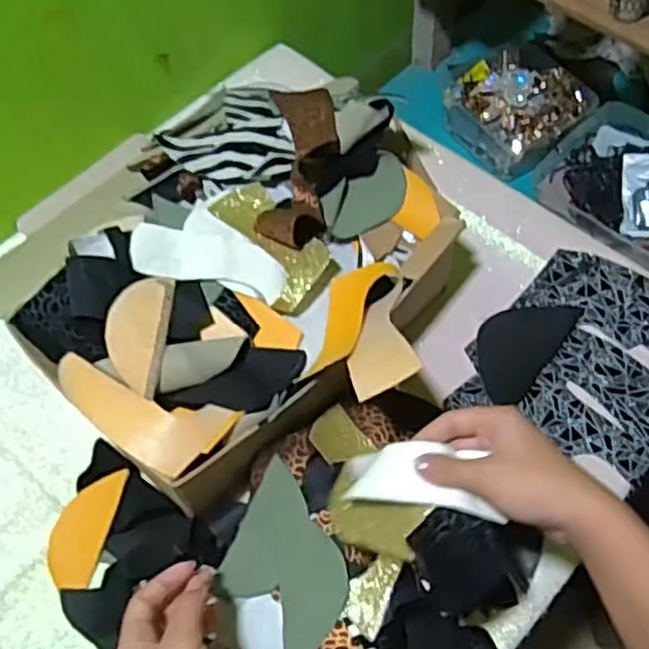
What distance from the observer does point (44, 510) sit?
60.0 cm

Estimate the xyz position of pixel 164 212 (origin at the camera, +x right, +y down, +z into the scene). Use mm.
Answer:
(-127, -90, 593)

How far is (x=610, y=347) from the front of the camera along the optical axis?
0.636m

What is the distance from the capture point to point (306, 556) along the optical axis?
540 mm

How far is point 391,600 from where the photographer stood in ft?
1.689

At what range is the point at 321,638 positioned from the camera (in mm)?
518

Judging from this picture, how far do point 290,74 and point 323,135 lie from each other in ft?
0.734

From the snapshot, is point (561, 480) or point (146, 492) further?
point (146, 492)

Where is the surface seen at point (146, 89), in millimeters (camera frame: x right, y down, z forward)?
(-181, -242, 762)

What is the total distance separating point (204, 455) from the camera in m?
0.502

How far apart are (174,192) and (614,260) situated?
0.410m

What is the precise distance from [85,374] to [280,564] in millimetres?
198

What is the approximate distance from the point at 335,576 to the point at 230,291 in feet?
0.758

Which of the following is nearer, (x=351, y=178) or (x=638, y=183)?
(x=351, y=178)

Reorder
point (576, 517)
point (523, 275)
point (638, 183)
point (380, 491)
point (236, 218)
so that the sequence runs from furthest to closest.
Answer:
point (638, 183)
point (523, 275)
point (236, 218)
point (380, 491)
point (576, 517)

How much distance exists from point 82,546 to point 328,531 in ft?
0.648

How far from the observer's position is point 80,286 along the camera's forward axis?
52.0 cm

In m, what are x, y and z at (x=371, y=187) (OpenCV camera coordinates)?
(0.042, -0.119, 0.624)

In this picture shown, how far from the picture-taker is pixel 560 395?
0.616m

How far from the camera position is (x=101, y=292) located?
20.53 inches

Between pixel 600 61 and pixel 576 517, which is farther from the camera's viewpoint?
pixel 600 61

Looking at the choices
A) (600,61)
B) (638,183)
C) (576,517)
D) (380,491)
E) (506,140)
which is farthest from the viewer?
(600,61)

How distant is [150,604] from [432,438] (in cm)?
21.0
